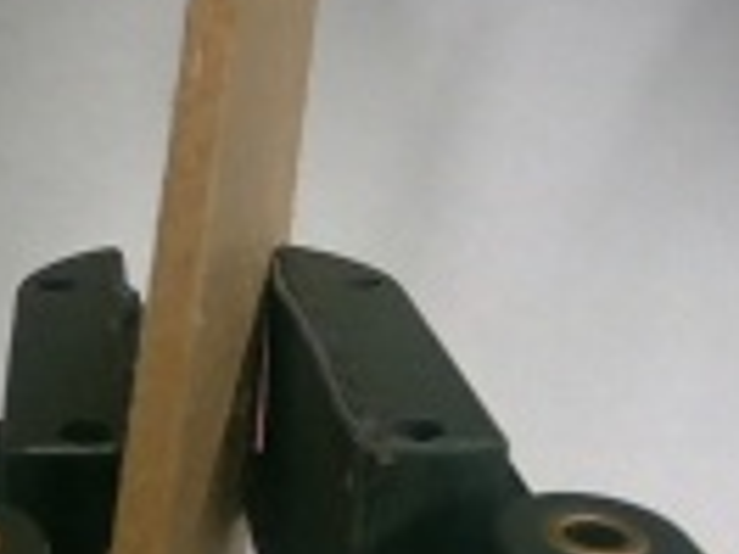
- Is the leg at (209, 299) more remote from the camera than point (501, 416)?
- nope
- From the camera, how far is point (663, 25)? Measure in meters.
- 0.322 meters
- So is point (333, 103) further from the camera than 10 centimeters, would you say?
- yep
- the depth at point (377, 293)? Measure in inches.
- 4.2 inches
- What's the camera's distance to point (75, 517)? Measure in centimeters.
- 8.2 centimeters
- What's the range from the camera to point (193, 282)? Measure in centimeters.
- 7.8 centimeters
